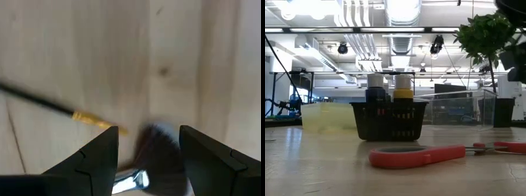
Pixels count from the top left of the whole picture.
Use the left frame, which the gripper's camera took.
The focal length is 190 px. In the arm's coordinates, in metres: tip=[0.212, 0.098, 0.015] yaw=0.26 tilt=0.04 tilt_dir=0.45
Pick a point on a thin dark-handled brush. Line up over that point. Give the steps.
Thin dark-handled brush: at (38, 101)
Going straight down, the gripper lands at: (148, 117)
Error right in the image ≈ -0.072 m
Error up in the image ≈ 0.015 m
Image right, in the arm's axes = (cos(yaw), sin(yaw)) = (cos(0.26), sin(0.26)) = (0.966, 0.257)
Image up, in the arm's axes = (-sin(yaw), cos(yaw)) = (-0.257, 0.966)
Move = error right · image right + error up · image up = -0.072 · (0.966, 0.257) + 0.015 · (-0.257, 0.966) = (-0.073, -0.004) m
Target = tip + move = (0.212, 0.098) + (-0.073, -0.004) = (0.139, 0.094) m
Distance to move = √((-0.073)² + (-0.004)²) = 0.073 m
Lined up already (within 0.02 m)? 0.073 ≥ 0.02, so no
